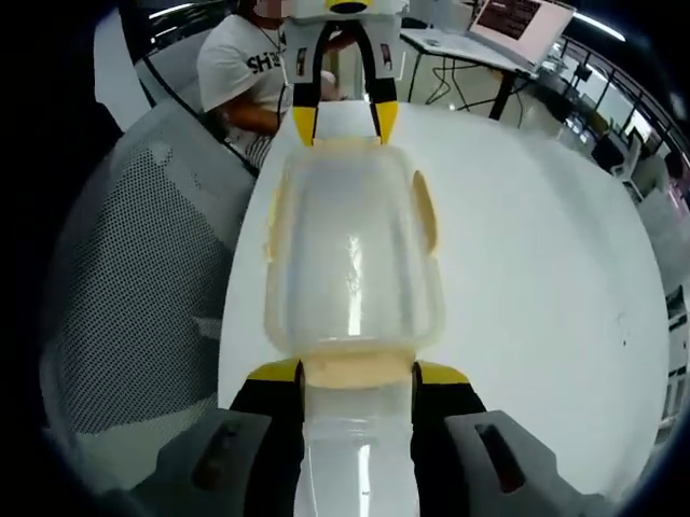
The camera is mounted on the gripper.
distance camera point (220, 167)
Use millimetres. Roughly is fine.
It's about 225 millimeters away.

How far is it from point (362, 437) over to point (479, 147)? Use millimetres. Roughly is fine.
428 millimeters or so.

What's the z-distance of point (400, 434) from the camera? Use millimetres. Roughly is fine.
Roughly 150 millimeters.

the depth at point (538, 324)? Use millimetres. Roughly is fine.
About 185 millimeters.

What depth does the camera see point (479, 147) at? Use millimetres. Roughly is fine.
About 309 millimeters.

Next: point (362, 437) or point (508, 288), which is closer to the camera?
I'd say point (362, 437).

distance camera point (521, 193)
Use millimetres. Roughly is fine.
Roughly 266 millimeters.

